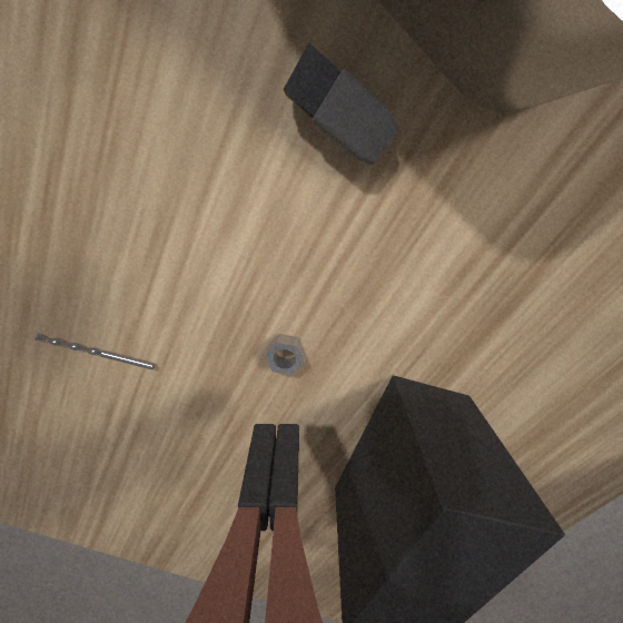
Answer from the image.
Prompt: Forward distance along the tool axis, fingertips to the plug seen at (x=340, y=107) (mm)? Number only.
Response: 37

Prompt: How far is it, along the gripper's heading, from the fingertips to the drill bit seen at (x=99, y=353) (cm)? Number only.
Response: 5.4

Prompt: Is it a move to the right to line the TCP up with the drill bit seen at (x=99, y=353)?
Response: no

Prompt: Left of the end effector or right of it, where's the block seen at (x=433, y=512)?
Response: right

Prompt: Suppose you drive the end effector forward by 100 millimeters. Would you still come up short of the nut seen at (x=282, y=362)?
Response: no

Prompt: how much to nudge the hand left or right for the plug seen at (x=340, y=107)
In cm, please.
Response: right: 2.6

